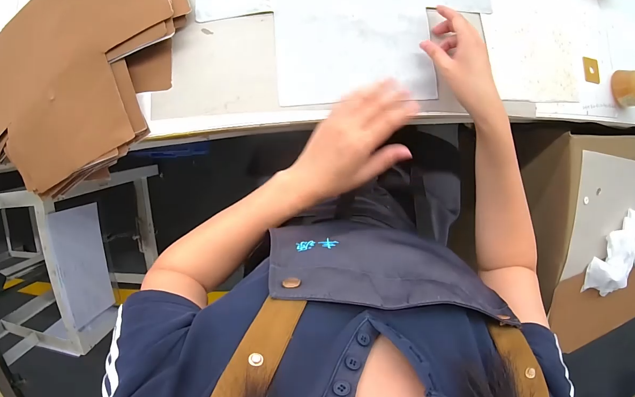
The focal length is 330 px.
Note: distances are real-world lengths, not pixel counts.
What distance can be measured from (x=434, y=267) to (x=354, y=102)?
193 mm

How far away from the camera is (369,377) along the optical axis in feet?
0.68

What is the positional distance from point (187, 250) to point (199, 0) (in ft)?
1.10

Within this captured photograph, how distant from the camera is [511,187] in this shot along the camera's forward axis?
0.34 metres

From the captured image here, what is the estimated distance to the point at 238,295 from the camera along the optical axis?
260 mm

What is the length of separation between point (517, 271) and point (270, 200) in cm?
31.0

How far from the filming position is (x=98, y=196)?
2.382 ft

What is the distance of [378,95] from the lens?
0.35 meters

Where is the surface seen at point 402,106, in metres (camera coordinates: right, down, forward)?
(0.094, -0.099, 0.343)

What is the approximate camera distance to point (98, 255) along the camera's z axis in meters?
0.71

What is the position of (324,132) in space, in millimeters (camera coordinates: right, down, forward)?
(8, -72, 357)

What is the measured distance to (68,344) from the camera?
562 millimetres

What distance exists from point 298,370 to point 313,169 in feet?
0.70

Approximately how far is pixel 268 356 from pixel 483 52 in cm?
37.2

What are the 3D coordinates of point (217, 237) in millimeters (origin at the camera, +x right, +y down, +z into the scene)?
(-118, 47, 378)

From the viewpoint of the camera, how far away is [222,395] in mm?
177

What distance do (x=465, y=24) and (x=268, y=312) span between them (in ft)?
1.19

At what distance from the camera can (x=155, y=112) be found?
39.8 centimetres
